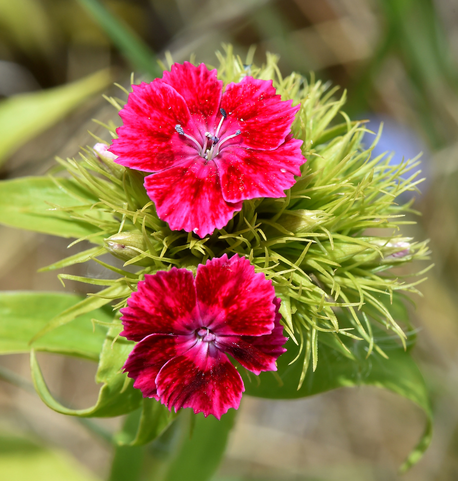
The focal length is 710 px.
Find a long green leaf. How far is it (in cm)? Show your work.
Position in the image: (106, 374)
Edge pixels: (40, 397), (126, 376)
Size in the image = √((126 − 40)² + (397 − 376)²) = 89 px
True size ≈ 1.2 cm
Depth = focal length × true size ÷ size in the image = 710 × 1.2 ÷ 89 = 9.6 cm
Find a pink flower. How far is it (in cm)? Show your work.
Position in the image: (208, 144)
Edge pixels: (116, 131), (303, 157)
Size in the image = √((303 − 116)² + (157 − 131)²) = 189 px
True size ≈ 2.4 cm
Depth = focal length × true size ÷ size in the image = 710 × 2.4 ÷ 189 = 9.0 cm
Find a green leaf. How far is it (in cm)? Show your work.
Position in the image: (349, 376)
Edge pixels: (240, 372), (427, 390)
Size in the image = √((427 − 240)² + (390 − 372)²) = 188 px
True size ≈ 2.9 cm
Depth = focal length × true size ÷ size in the image = 710 × 2.9 ÷ 188 = 11.0 cm
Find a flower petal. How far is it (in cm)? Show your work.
Position in the image: (190, 197)
Edge pixels: (148, 176), (231, 217)
Size in the image = √((231 − 148)² + (217 − 176)²) = 93 px
True size ≈ 1.1 cm
Depth = focal length × true size ÷ size in the image = 710 × 1.1 ÷ 93 = 8.4 cm
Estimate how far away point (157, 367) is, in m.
0.09
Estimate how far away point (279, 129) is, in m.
0.09
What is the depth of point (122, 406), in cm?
10.1
